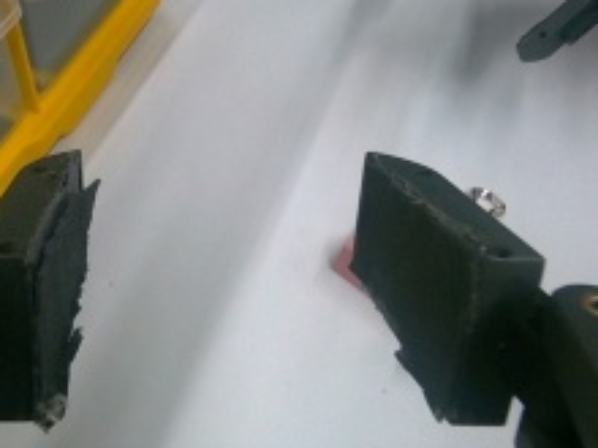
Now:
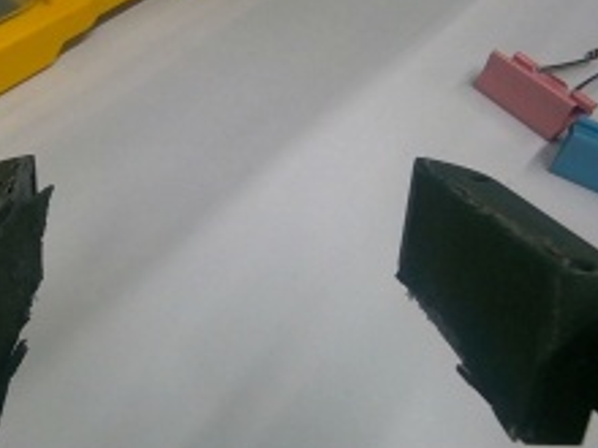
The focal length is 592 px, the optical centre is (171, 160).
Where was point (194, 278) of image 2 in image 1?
out of view
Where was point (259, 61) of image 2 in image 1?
[121, 288]
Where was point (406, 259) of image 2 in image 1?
on the gripper
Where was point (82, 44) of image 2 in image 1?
out of view
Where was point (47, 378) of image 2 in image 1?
out of view
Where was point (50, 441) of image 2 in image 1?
out of view
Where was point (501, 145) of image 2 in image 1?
[369, 339]
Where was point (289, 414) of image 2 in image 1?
out of view
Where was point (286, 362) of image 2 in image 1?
out of view
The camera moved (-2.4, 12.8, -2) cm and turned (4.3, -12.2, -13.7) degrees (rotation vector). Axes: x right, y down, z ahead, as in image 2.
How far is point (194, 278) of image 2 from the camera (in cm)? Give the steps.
Same point in image 1: out of view, so can't triangulate
Depth ≈ 20.8 cm
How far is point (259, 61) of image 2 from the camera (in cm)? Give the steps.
Same point in image 1: (121, 288)
Lens distortion: small
With the camera's turn undone = (121, 288) rotated by (-4.3, 12.2, 13.7) degrees = (212, 334)
Shift in y = 334 - 61 = 273 px
Pixels from centre = 334 - 160 = 174 px
Depth = (focal length × move down - pixels from centre × move ahead) / shift = (592 × 12.8 - 174 × (-2)) / 273 = (7577.6 - (-348)) / 273 = 7925.6 / 273 = 29.0 cm
